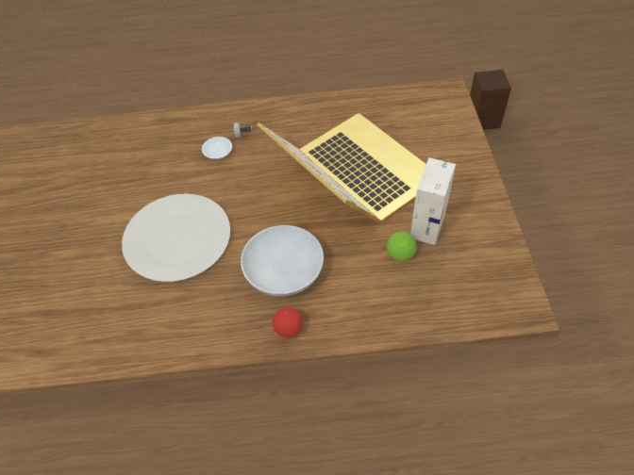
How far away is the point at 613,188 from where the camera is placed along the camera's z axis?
2574mm

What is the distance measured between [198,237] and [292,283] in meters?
0.262

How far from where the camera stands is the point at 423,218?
4.317 ft

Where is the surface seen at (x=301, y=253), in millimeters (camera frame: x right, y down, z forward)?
(-36, 38, 1363)

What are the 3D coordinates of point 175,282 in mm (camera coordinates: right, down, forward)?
(-318, 101, 1344)

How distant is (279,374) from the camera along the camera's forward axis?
2132 millimetres

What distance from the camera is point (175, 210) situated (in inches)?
57.43

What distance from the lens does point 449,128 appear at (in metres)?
1.597

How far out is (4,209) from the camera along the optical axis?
149.2 centimetres

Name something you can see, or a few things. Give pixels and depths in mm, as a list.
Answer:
- bowl [217,148]: 1583 mm
- plate [175,237]: 1413 mm
- box [432,200]: 1259 mm

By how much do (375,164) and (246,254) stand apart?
420 millimetres

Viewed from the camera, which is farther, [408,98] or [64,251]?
[408,98]

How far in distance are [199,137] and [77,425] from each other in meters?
1.136

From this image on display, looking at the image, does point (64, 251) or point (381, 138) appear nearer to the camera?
point (64, 251)

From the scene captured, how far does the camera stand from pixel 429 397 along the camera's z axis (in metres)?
2.063

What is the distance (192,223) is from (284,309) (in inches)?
14.17

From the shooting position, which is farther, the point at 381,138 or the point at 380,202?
the point at 381,138

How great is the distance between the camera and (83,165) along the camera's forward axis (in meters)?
1.573
